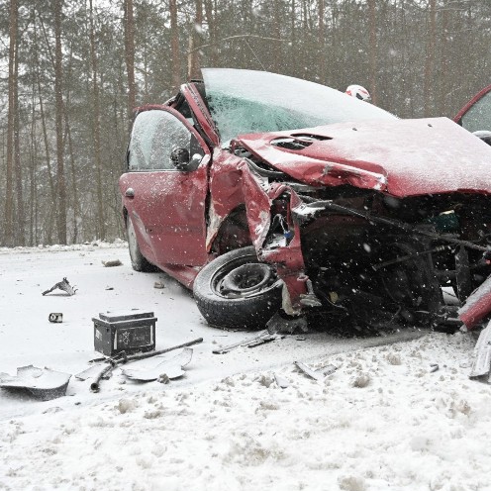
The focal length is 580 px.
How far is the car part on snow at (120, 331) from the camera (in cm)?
325.8
